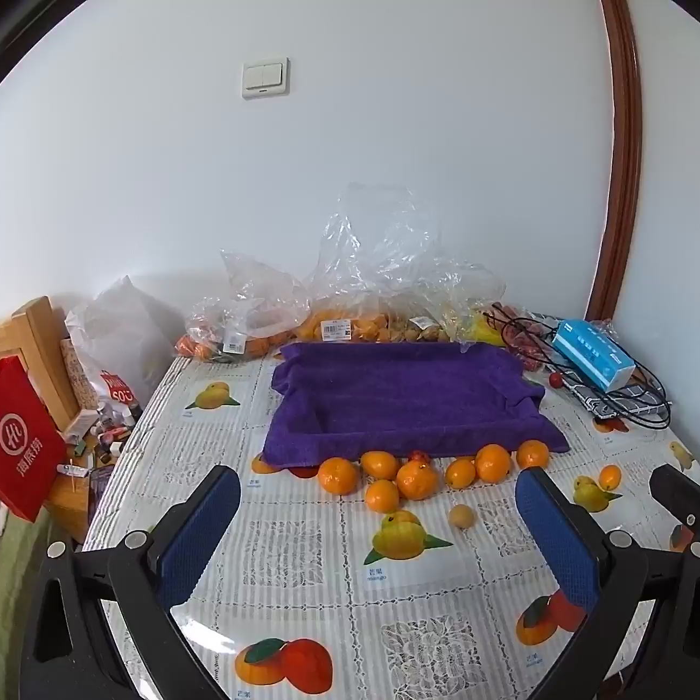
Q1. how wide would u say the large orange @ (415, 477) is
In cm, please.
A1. 4.5

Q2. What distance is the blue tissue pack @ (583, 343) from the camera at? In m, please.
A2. 0.518

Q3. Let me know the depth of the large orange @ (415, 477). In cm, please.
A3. 32.4

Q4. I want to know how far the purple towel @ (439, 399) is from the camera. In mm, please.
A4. 476

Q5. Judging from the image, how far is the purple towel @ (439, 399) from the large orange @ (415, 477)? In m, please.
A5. 0.174

